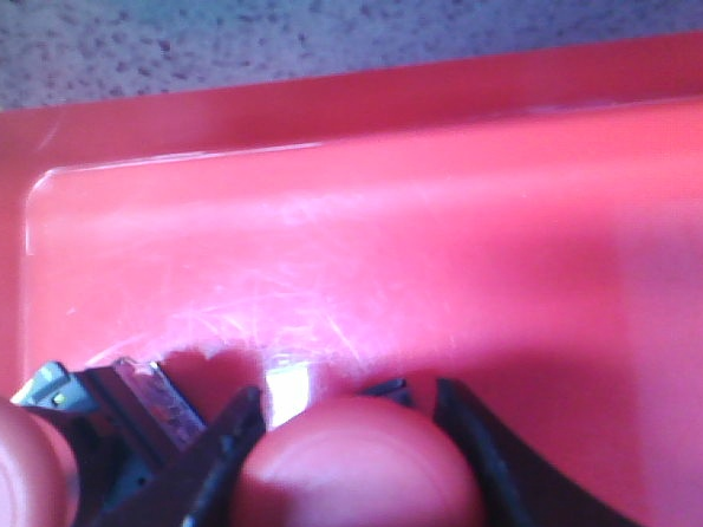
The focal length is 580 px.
Only counting the approach direction, the red tray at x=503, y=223 is forward of the fingertip plane by 0.057 m.
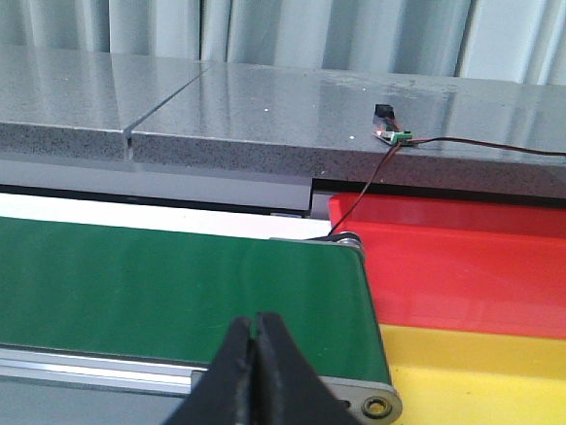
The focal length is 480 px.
Only counting the approach direction, the red tray at x=452, y=265 is forward of the fingertip plane by 0.367 m.
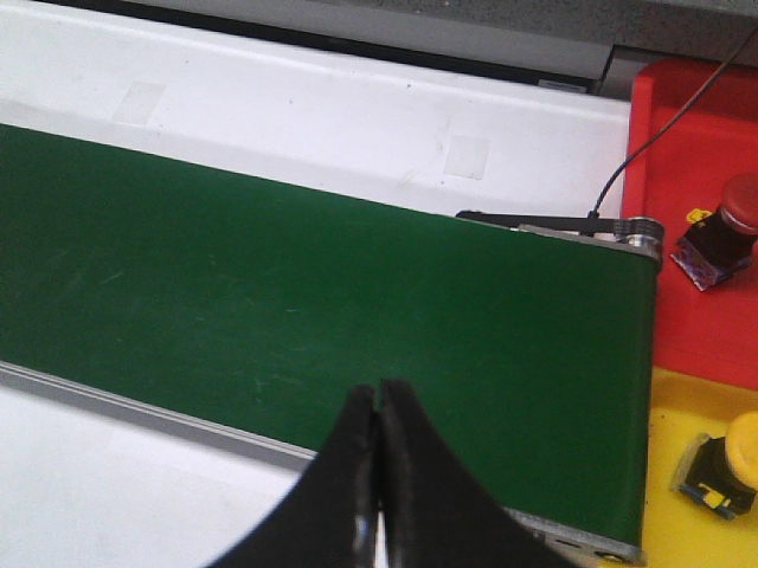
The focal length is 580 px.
Only counting the approach direction, the yellow button at x=743, y=428 is forward of the fingertip plane by 0.129 m.
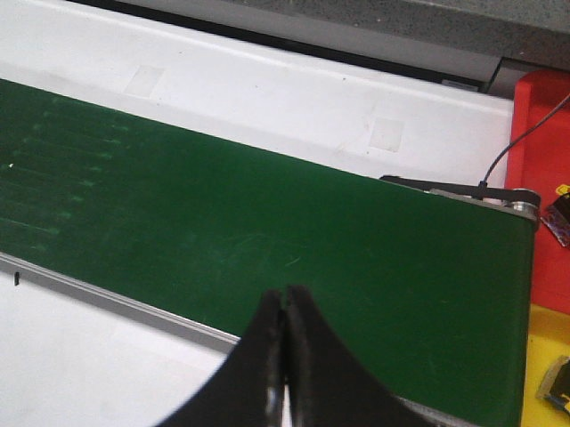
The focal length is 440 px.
Only counting the approach direction, the red plastic tray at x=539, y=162 is forward of the fingertip plane by 0.312 m.
